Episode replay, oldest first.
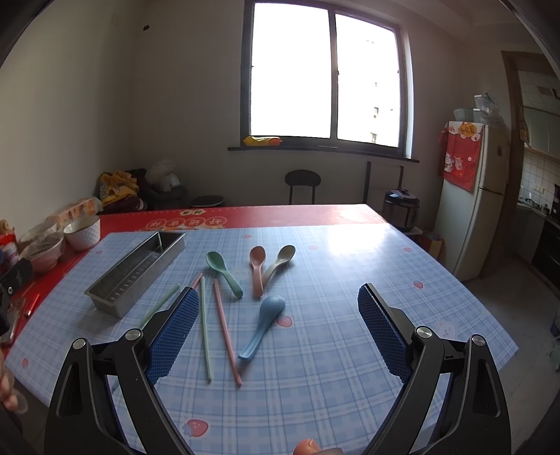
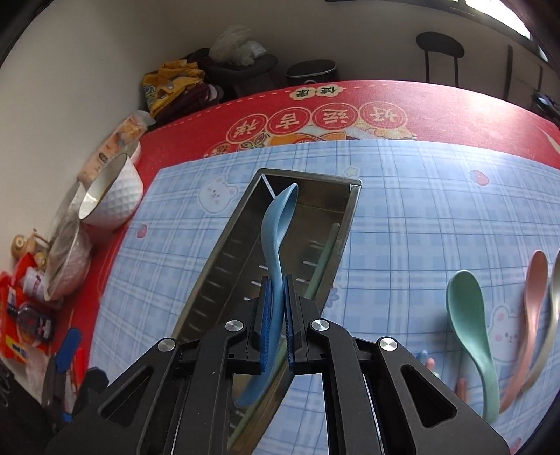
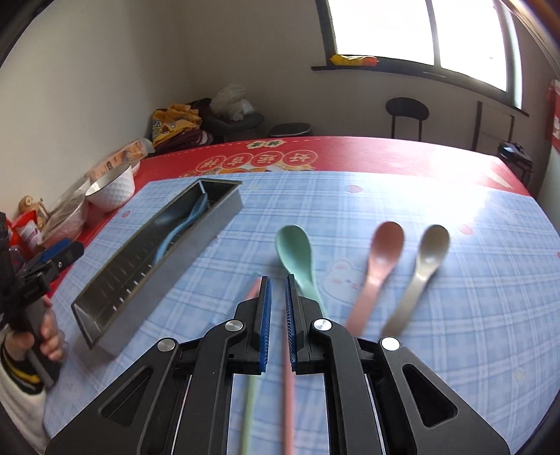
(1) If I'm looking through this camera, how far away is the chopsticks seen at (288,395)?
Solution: 12.6 centimetres
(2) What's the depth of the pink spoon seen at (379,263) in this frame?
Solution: 19.3 centimetres
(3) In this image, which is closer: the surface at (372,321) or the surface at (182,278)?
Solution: the surface at (372,321)
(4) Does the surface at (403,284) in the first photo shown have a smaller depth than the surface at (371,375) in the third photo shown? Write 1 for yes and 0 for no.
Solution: 0
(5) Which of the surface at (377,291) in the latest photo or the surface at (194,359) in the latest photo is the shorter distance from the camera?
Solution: the surface at (194,359) in the latest photo
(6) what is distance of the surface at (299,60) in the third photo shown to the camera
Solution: 89.3 centimetres
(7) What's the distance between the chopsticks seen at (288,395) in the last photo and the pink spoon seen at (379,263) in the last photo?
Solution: 14.5 centimetres
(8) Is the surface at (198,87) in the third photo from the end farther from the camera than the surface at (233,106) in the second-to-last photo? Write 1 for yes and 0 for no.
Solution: 1
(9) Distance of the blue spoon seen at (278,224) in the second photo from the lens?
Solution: 14.4 centimetres
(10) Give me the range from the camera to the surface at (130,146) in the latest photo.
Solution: 65.9 centimetres
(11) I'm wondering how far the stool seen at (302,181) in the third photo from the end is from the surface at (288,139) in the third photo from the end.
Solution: 35.9 centimetres
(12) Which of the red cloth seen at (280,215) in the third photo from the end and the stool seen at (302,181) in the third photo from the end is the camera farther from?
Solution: the stool
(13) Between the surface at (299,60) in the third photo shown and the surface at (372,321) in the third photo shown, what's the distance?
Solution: 124.7 centimetres
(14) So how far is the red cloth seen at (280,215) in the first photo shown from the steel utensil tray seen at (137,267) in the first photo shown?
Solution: 48.1 centimetres
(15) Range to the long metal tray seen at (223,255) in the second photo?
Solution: 17.1 centimetres
